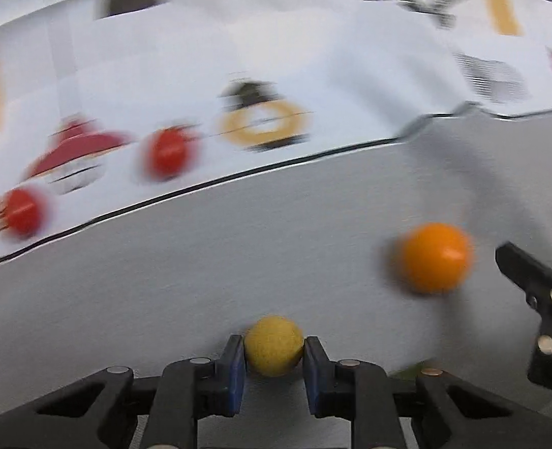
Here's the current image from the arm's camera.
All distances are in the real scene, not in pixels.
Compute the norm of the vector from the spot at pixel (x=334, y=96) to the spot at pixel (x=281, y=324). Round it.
Around 20 cm, point to point.
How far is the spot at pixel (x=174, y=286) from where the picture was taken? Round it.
About 19 cm from the camera.
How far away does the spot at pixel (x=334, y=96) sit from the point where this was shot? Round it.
Approximately 28 cm.
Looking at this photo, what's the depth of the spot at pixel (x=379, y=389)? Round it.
Somewhere near 9 cm.
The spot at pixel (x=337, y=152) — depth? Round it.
24 cm from the camera.
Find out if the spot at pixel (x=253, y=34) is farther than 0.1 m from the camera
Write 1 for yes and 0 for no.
1
